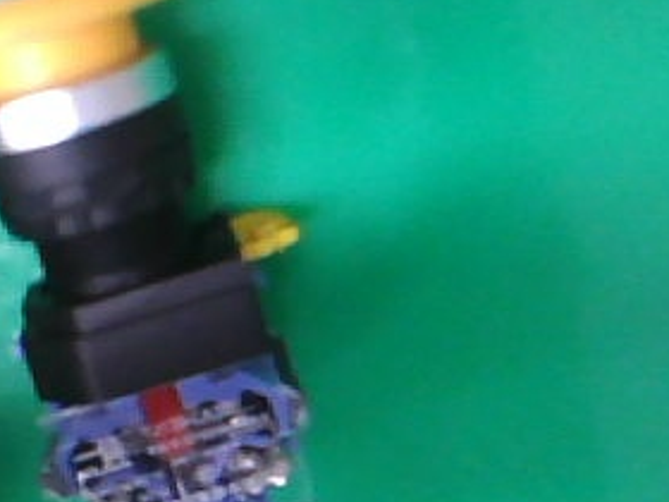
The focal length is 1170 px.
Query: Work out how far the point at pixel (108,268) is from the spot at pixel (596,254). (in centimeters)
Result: 7.7 centimeters
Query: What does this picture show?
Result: A blurry close-up of an electrical push-button switch with a yellow-orange top, a black body and a blue terminal block, against a plain green surface.
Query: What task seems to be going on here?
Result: Possibly handling or inspecting an electrical part, though no action is clearly visible.
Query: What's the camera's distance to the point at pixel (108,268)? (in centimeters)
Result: 14.8 centimeters
